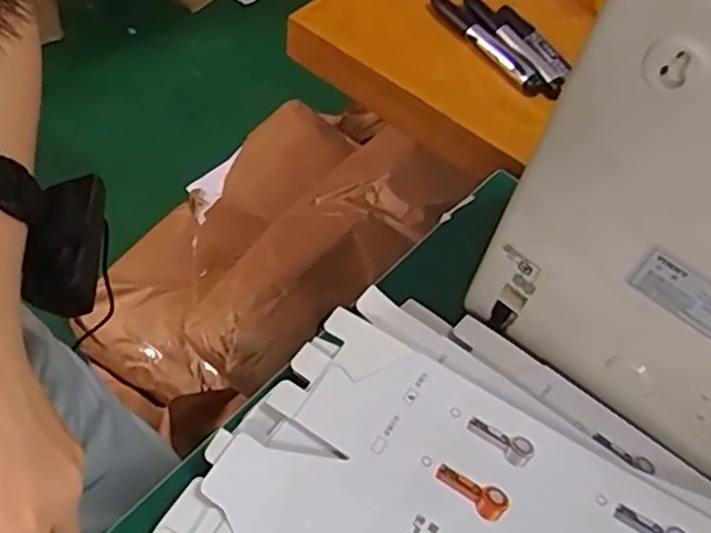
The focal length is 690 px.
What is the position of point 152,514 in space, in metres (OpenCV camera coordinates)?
(-0.103, 0.125, 0.341)

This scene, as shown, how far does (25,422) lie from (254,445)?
0.111 metres

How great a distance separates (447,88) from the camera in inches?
21.20

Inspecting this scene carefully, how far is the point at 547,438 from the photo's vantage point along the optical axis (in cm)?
34.5

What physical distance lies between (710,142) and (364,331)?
0.580 feet

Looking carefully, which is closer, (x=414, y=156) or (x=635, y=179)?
(x=635, y=179)

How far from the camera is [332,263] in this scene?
0.960m

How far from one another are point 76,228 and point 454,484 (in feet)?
0.703

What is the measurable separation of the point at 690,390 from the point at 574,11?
0.383 m

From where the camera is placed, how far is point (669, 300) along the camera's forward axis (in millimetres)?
318

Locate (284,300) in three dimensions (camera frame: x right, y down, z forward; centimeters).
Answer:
(-10.0, 4.5, 92.8)

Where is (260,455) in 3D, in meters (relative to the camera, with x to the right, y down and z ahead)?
(-0.047, 0.089, 0.327)

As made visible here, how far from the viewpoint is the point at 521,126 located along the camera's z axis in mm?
518

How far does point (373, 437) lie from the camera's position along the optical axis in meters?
0.336

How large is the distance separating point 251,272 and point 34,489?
72.5cm

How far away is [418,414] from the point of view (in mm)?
344

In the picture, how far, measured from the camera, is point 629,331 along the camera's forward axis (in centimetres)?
34.8

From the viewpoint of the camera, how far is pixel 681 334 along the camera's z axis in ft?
1.069

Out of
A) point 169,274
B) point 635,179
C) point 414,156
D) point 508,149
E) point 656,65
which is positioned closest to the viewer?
point 656,65

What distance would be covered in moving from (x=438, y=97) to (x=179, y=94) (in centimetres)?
134.6

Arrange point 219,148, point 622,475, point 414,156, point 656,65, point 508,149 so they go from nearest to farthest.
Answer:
point 656,65, point 622,475, point 508,149, point 414,156, point 219,148
